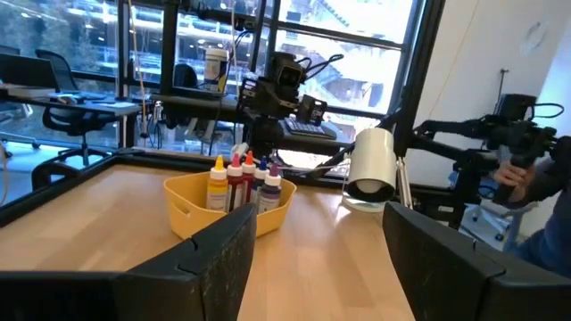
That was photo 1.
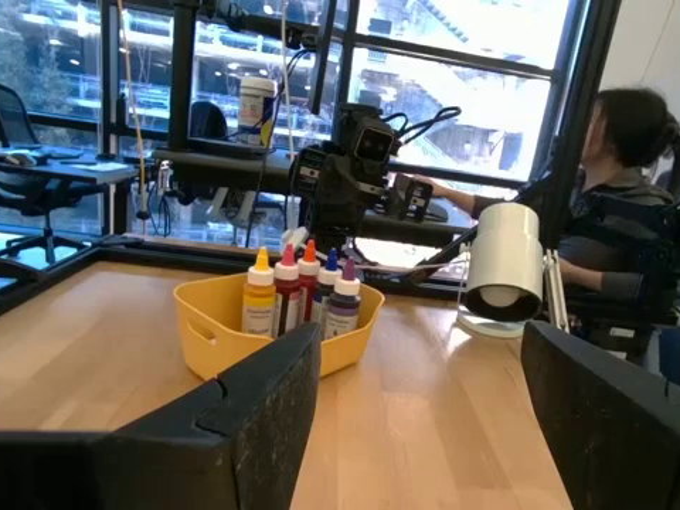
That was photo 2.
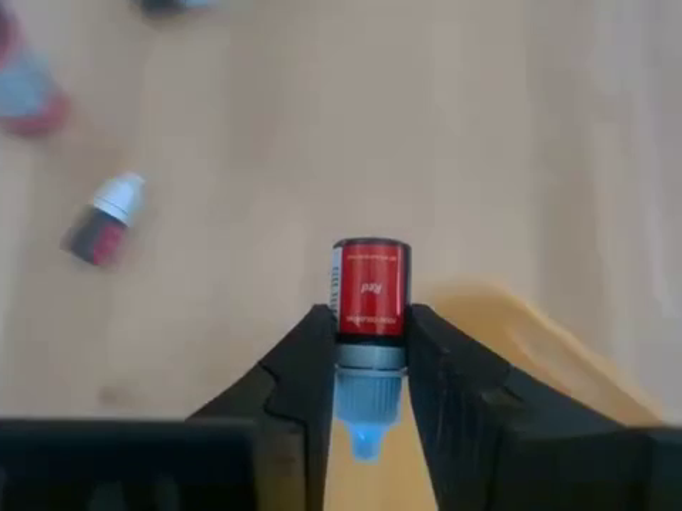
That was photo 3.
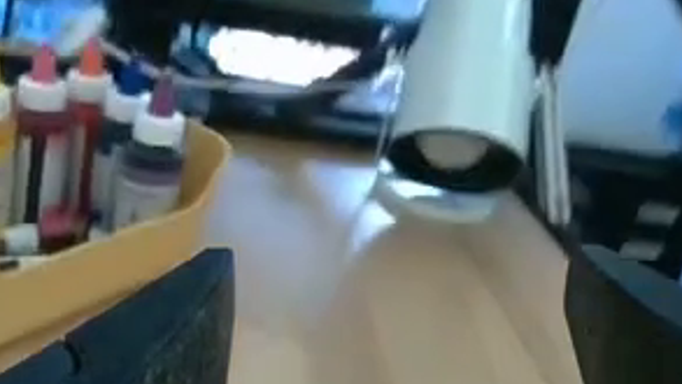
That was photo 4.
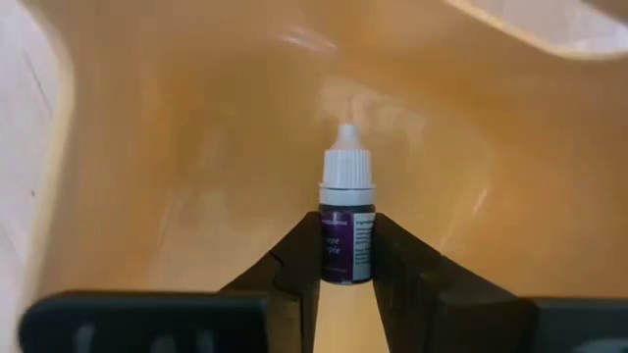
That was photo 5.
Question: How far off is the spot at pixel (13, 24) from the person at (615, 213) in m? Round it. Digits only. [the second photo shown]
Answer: 3.6

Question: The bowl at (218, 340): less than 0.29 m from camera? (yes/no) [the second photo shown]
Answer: No.

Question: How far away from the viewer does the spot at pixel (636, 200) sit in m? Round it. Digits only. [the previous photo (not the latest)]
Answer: 0.8

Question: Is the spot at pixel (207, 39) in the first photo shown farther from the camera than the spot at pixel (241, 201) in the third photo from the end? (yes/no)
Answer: Yes.

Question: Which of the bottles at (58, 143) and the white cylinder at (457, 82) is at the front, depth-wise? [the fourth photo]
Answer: bottles

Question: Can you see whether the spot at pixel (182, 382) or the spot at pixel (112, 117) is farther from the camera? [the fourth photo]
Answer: spot at pixel (112, 117)

